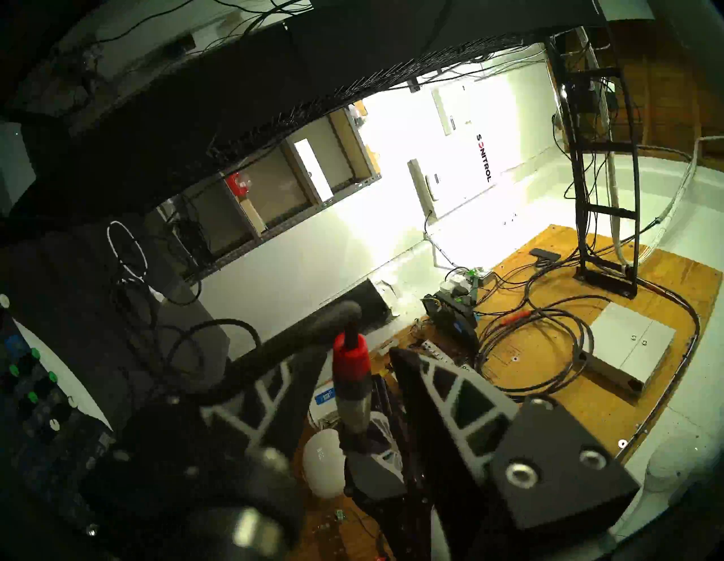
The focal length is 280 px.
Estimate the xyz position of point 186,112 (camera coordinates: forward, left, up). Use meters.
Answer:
(0.377, 0.271, 0.257)

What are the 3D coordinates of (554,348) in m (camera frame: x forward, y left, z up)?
(1.126, -0.857, -0.311)

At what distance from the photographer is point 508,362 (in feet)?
3.880

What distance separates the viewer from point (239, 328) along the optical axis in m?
1.804

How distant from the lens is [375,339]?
5.634 ft

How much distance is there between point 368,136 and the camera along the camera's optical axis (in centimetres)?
175.2

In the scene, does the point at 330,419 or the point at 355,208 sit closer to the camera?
the point at 330,419

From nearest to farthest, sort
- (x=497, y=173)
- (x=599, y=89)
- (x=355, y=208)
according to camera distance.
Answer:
(x=599, y=89) → (x=355, y=208) → (x=497, y=173)

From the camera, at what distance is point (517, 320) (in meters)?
1.307

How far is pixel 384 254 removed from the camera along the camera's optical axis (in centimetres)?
203.6

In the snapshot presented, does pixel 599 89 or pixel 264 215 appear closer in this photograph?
pixel 599 89

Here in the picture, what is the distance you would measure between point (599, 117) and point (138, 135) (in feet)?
4.934

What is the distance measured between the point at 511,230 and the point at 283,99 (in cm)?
212.0

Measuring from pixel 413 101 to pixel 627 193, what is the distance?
1.805 meters

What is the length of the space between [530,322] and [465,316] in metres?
0.367

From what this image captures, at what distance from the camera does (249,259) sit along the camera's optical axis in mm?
1703

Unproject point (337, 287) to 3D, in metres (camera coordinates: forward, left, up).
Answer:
(1.980, 0.163, -0.068)

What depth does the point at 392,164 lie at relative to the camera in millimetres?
1862

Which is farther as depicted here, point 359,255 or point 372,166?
point 359,255

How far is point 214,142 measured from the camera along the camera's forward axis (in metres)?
0.409

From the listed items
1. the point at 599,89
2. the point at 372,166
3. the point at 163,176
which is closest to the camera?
the point at 163,176

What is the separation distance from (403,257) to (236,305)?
1229 mm

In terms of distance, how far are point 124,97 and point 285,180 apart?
114.3 centimetres
